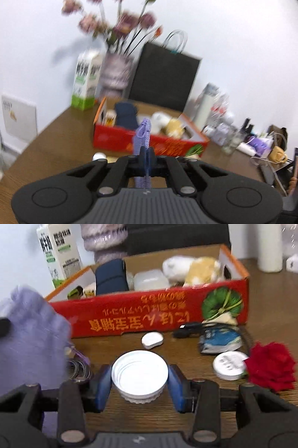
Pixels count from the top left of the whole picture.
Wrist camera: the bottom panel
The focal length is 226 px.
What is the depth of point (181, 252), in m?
0.478
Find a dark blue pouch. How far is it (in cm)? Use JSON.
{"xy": [110, 276], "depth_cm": 43.3}
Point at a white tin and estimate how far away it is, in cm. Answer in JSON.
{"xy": [230, 364], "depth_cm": 22.2}
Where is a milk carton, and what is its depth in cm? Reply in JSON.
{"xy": [59, 249], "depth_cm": 52.8}
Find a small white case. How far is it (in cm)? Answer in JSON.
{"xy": [153, 340], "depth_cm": 29.7}
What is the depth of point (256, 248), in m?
0.561
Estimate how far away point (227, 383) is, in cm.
21.3
